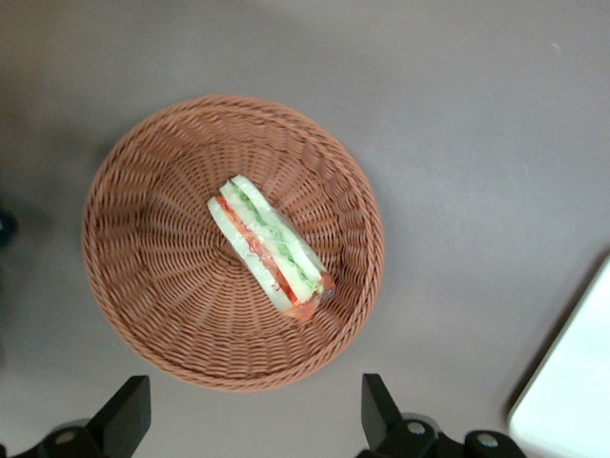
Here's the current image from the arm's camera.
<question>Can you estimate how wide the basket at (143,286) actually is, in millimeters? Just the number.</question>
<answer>288</answer>
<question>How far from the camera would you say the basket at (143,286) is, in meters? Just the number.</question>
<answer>0.40</answer>
